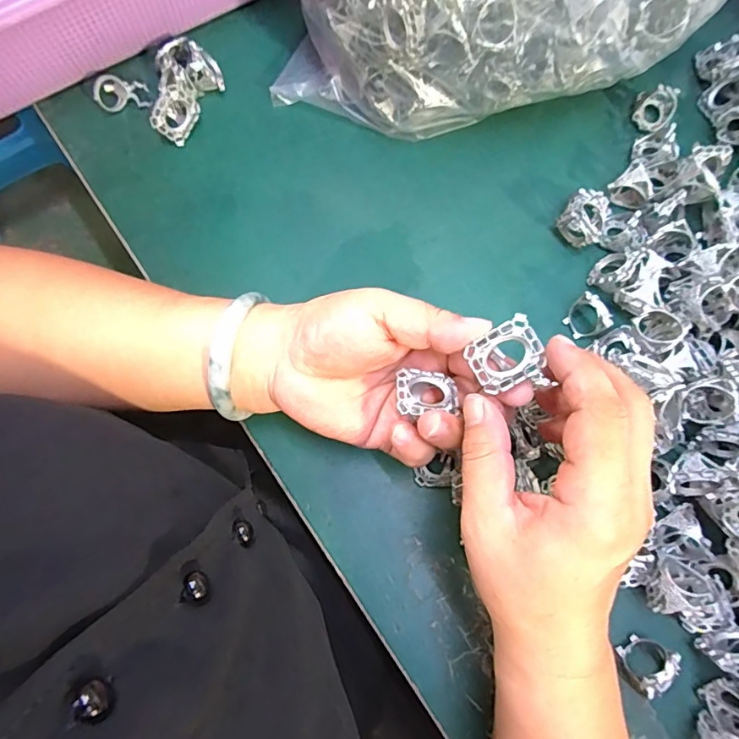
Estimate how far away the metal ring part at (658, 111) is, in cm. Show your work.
Edges: (663, 84), (647, 133)
Real span ≈ 3.6 cm
Span in pixels = √((663 − 647)² + (133 − 84)²) = 52 px
Focal length ≈ 490 px
Distance from the camera = focal length × real span / span in pixels = 490 × 3.6 / 52 = 33.9 cm
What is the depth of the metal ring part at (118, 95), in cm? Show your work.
Edges: (92, 89), (151, 104)
Real span ≈ 4.3 cm
Span in pixels = √((151 − 92)² + (104 − 89)²) = 61 px
Distance from the camera = focal length × real span / span in pixels = 490 × 4.3 / 61 = 34.5 cm
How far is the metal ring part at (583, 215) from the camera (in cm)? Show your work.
Edges: (581, 188), (581, 248)
Real span ≈ 3.9 cm
Span in pixels = 248 − 188 = 60 px
Distance from the camera = focal length × real span / span in pixels = 490 × 3.9 / 60 = 31.9 cm
